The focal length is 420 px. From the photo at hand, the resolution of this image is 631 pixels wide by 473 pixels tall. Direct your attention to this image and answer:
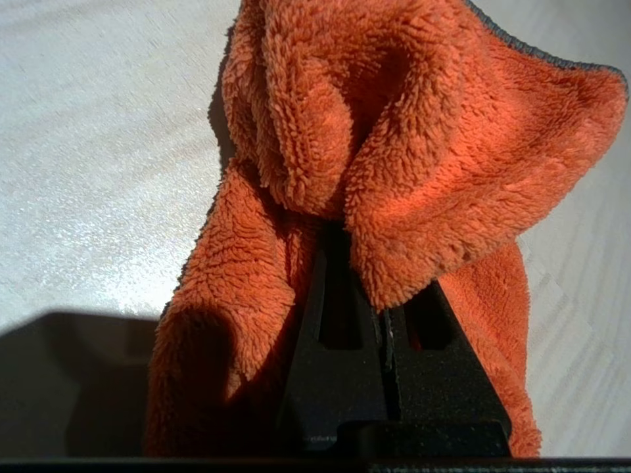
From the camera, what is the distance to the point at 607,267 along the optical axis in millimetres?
173

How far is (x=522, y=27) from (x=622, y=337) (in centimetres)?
14.2

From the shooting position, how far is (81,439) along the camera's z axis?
9.3 cm

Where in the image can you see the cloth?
(413, 150)

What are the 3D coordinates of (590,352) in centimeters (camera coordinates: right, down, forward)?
(10.7, 4.5, 15.8)

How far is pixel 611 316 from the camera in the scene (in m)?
0.168

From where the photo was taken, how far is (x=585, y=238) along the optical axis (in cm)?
17.2

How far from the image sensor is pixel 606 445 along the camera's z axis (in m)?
0.150

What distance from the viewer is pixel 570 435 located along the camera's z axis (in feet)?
0.479

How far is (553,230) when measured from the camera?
0.545 ft

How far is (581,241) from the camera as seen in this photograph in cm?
17.1

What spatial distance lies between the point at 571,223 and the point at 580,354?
0.175 feet

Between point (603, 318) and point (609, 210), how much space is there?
50mm

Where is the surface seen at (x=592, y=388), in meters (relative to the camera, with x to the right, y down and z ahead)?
(0.105, 0.058, 0.154)
